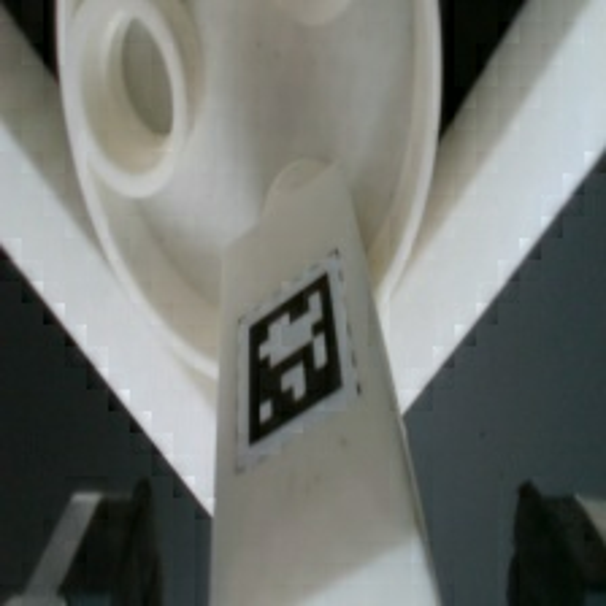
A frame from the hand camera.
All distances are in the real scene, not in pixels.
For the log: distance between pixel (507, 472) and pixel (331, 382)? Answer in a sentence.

Measured point to point, pixel (507, 472) and pixel (331, 382) are 12.6 centimetres apart.

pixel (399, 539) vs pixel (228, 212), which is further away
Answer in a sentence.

Between pixel (399, 539) and pixel (228, 212), the more distant from the lens is pixel (228, 212).

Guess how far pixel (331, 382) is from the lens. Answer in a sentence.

The camera depth at pixel (331, 382) is 8.2 centimetres.

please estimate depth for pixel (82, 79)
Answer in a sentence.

Looking through the camera, pixel (82, 79) is about 11.5 centimetres away.

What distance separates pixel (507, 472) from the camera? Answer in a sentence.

The depth of pixel (507, 472) is 17.6 centimetres.

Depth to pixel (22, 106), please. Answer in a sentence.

The camera is separated from pixel (22, 106) by 13.3 centimetres.

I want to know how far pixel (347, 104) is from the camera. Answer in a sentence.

From the viewpoint of this photo, pixel (347, 104) is 13.2 centimetres away.

